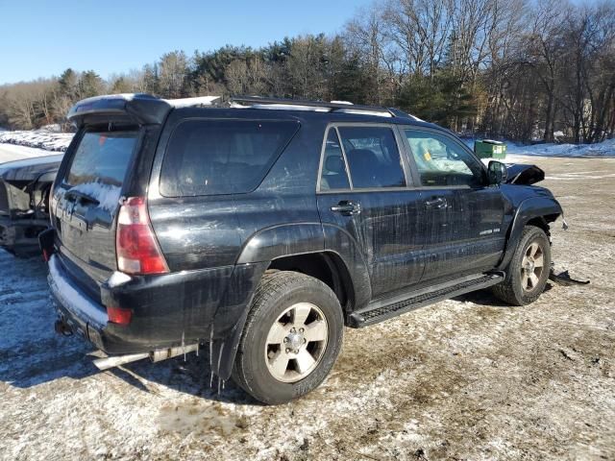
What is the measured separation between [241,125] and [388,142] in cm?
133

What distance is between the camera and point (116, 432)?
268 centimetres

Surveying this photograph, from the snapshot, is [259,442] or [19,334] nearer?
[259,442]

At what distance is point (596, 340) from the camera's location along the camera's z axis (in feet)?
12.9

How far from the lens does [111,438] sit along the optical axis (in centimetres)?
263

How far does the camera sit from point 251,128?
2887 mm

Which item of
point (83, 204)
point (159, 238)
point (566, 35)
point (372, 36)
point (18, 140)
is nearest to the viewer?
point (159, 238)

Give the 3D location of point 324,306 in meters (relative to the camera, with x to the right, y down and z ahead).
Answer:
(0.11, 0.50, 3.04)

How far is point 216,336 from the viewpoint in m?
2.69

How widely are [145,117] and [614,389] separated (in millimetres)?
3484

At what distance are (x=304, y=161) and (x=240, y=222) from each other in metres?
0.66

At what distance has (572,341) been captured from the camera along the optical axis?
12.9 feet

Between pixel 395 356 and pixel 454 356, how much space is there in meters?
0.46

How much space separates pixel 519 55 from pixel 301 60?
23518mm

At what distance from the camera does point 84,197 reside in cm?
288

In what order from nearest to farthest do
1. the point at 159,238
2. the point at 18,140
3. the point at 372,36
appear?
1. the point at 159,238
2. the point at 18,140
3. the point at 372,36

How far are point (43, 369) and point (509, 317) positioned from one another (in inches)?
156

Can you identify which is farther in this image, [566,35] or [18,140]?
[566,35]

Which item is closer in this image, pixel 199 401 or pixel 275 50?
pixel 199 401

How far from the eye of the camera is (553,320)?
4387 millimetres

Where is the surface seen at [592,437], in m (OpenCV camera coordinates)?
(1.64, 1.19, 2.69)

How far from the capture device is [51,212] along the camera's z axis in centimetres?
352

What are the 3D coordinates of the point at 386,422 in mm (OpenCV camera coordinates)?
(477, 1153, 2811)
